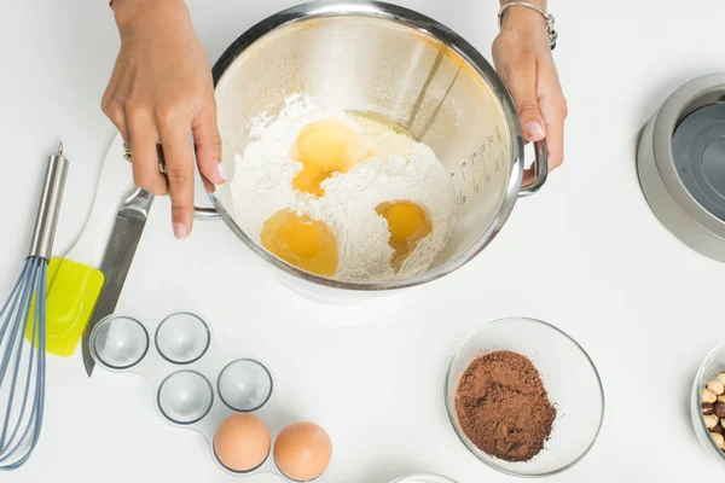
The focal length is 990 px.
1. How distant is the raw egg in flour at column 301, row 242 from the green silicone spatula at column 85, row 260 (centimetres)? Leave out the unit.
17.3
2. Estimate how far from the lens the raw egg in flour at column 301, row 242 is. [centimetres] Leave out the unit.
80.1
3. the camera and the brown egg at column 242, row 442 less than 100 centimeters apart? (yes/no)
yes
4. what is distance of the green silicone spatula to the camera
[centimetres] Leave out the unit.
78.9
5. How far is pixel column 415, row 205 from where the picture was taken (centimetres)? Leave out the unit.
82.7
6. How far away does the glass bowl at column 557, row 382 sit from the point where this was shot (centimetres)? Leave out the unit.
82.0
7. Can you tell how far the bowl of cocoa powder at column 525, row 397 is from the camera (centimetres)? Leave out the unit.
80.5
